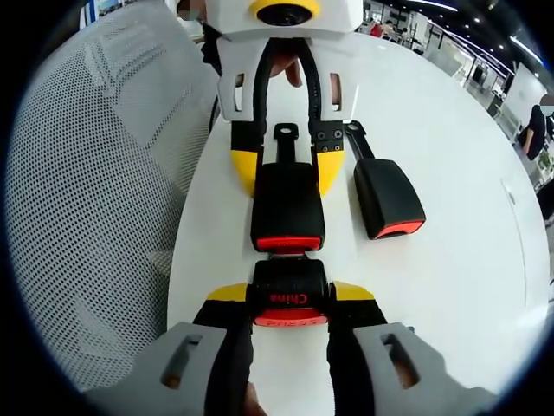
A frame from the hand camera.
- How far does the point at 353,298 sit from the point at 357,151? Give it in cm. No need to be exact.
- Around 16 cm.
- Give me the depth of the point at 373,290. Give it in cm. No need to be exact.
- I'd estimate 12 cm.
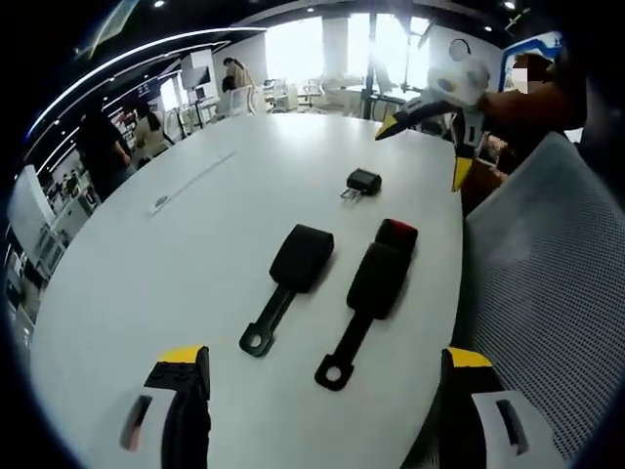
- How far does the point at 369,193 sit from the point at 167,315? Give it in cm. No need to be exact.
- Around 34 cm.
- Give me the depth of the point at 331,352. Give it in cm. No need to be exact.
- I'd estimate 17 cm.
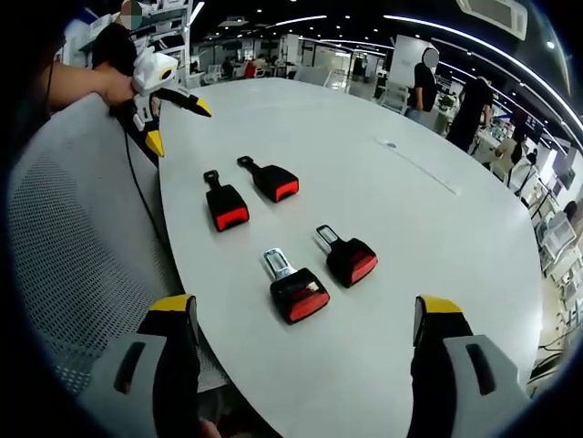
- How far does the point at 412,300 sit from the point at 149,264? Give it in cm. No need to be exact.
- Around 35 cm.
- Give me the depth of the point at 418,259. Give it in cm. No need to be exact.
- I'd estimate 25 cm.
